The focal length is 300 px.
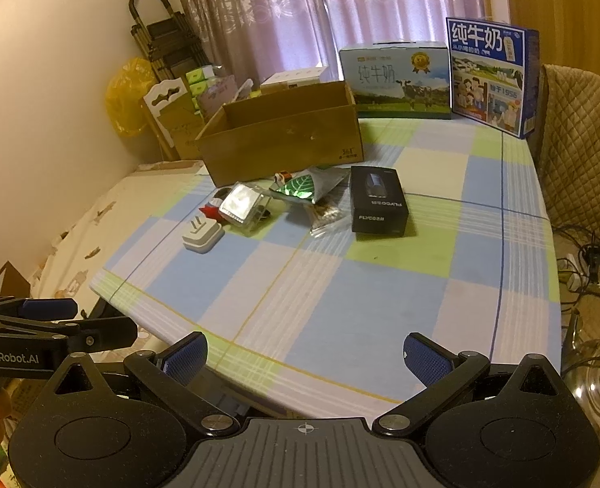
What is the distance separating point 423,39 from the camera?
3.937 ft

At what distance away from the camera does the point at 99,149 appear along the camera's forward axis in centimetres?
147.7

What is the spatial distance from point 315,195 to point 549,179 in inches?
26.94

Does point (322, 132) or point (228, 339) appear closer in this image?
point (228, 339)

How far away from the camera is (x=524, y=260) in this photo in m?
0.330

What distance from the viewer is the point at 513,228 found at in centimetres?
37.5

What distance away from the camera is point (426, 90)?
0.631 meters

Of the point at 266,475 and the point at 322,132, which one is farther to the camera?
the point at 322,132

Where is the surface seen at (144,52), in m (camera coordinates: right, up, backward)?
(-0.997, 1.245, -1.472)

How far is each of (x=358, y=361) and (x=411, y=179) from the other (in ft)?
1.156

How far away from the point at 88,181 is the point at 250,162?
1470mm

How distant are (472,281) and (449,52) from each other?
0.601 meters

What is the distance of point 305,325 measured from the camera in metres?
0.349

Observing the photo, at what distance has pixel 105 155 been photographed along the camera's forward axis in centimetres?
152.0

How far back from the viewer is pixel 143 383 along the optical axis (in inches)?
2.72

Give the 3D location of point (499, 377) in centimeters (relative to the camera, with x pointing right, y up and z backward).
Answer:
(6.1, -4.0, -7.1)

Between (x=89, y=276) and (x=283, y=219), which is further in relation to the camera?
(x=89, y=276)

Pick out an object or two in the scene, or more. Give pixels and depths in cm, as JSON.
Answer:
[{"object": "green leaf packet", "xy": [306, 185], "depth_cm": 46.7}, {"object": "white plug adapter", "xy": [203, 236], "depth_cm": 48.5}, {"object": "black FLYCO box", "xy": [377, 203], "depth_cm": 40.4}, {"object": "open cardboard box", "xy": [283, 139], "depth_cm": 56.3}]
